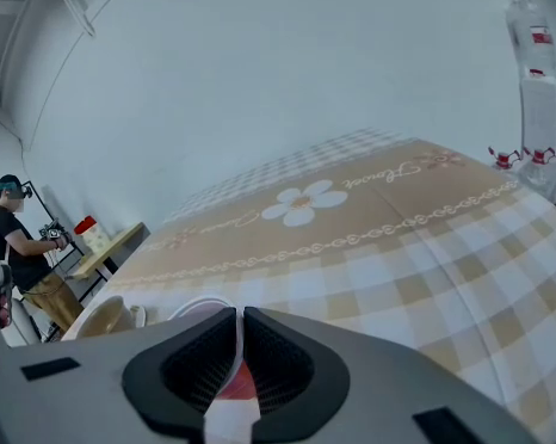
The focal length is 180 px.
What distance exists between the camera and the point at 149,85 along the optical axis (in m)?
0.66

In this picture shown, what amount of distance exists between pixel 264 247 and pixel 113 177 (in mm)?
1364

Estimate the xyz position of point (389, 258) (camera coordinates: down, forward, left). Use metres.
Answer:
(0.043, 0.206, -0.135)

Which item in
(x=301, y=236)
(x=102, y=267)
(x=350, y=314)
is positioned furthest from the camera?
(x=102, y=267)

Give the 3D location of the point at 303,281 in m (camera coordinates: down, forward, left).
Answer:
(0.074, 0.224, -0.033)

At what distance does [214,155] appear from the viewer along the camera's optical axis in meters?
0.88

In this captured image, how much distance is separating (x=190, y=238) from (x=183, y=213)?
30.0 centimetres

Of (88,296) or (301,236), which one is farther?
(88,296)

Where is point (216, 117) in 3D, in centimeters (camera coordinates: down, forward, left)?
(-52.1, 77.4, 28.5)

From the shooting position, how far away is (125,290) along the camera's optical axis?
325 mm

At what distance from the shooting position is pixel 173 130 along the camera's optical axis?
0.80 meters

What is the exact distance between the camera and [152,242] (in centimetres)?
53.5

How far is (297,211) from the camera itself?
0.37 metres

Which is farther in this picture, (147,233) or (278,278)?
(147,233)

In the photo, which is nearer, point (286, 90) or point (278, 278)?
point (278, 278)

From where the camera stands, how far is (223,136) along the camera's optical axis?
82.5cm

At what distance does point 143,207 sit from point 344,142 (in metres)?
1.31

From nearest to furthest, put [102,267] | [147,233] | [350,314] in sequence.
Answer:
[350,314] < [147,233] < [102,267]

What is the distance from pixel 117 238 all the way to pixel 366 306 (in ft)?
5.09

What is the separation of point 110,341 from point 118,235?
1573 mm

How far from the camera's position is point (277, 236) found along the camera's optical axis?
319 mm

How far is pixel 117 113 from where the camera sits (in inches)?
28.04

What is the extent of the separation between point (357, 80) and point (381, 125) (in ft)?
0.77
